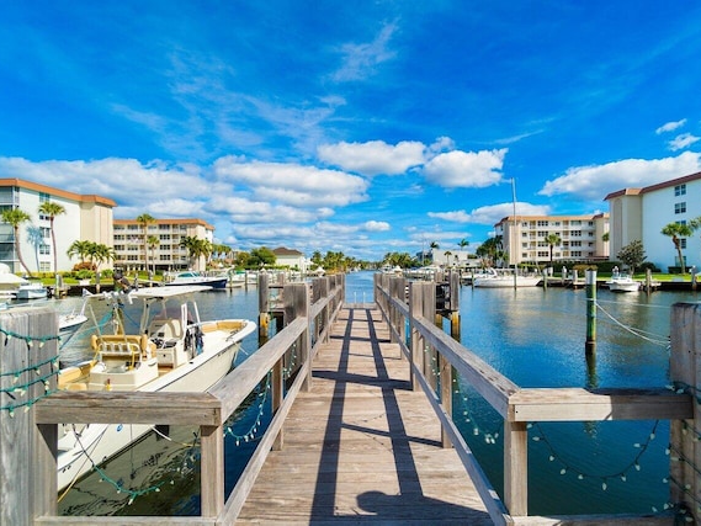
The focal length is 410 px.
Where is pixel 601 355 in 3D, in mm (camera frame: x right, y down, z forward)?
(10383, 3822, 16444)

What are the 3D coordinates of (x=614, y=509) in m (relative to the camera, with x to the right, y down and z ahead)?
(4.12, 3.85, 6.21)

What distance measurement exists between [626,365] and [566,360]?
6.65 feet

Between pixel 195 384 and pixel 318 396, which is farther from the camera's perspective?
pixel 195 384

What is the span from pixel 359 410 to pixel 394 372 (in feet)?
5.90

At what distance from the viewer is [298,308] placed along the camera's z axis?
5.25 metres

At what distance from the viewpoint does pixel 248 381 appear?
2.46m

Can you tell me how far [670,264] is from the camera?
61.0m

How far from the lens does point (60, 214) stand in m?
67.3

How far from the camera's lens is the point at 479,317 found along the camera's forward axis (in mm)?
29156

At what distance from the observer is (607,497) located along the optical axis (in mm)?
6506

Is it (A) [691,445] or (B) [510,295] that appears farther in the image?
(B) [510,295]

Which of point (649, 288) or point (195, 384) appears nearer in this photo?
point (195, 384)

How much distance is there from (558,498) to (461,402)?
432cm

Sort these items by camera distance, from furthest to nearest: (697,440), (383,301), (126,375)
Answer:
(383,301)
(126,375)
(697,440)

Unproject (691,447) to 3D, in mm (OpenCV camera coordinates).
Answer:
(1707, 925, 1977)

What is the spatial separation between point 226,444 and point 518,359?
11.8 meters

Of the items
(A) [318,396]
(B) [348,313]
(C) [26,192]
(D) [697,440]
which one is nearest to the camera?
(D) [697,440]

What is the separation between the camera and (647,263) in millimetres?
63952

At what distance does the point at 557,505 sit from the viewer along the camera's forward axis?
621 cm

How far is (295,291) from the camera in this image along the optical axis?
5.27 metres

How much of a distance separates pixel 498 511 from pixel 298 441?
2.59 meters

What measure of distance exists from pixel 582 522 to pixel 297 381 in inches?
132
